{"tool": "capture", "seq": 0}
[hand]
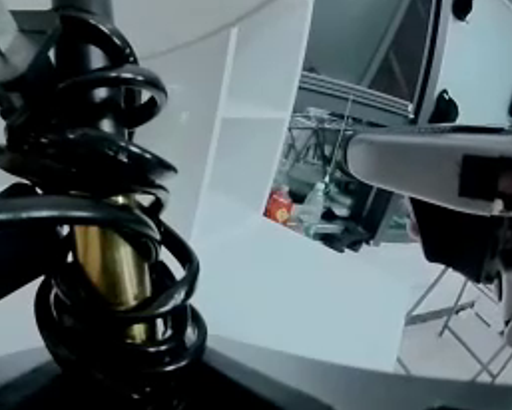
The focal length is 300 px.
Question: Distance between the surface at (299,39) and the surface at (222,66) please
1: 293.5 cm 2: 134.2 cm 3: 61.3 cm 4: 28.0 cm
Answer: 4

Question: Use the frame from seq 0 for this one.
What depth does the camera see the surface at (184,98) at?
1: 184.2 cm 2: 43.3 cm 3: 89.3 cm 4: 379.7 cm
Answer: 2

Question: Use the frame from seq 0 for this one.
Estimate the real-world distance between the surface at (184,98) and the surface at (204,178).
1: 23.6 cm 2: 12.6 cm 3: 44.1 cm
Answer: 2

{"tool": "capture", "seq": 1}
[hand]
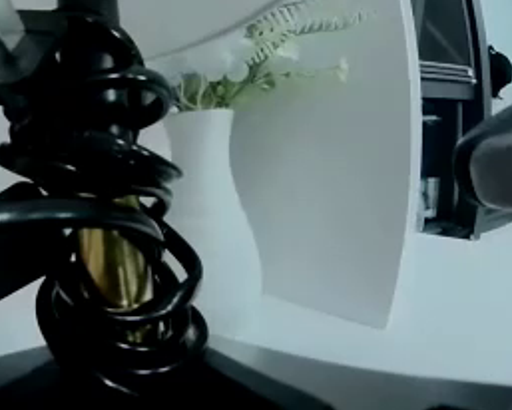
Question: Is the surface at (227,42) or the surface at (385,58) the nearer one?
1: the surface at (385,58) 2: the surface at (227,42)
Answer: 2

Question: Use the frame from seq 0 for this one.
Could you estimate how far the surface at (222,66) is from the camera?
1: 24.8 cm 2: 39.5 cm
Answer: 2

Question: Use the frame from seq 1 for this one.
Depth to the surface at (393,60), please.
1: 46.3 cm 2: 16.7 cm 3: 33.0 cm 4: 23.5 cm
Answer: 4

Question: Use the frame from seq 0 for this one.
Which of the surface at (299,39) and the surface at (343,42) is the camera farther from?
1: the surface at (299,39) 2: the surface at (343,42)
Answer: 2

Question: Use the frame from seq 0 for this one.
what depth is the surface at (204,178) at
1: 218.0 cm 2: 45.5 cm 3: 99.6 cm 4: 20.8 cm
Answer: 2

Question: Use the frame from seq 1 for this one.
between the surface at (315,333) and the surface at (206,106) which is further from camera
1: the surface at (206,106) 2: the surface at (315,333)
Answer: 2

